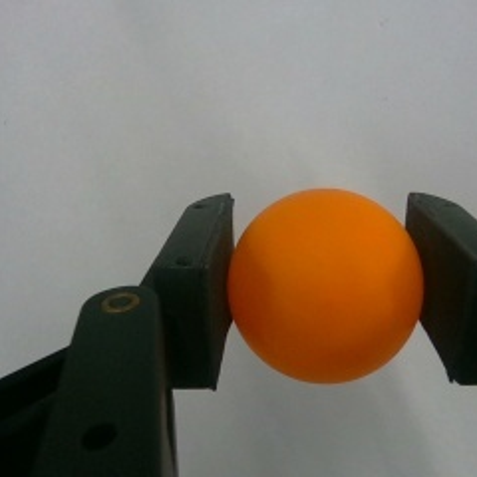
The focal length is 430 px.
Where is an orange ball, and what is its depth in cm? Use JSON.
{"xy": [326, 265], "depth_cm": 8.8}
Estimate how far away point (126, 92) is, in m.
0.202
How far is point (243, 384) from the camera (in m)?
0.182
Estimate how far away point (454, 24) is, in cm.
18.5
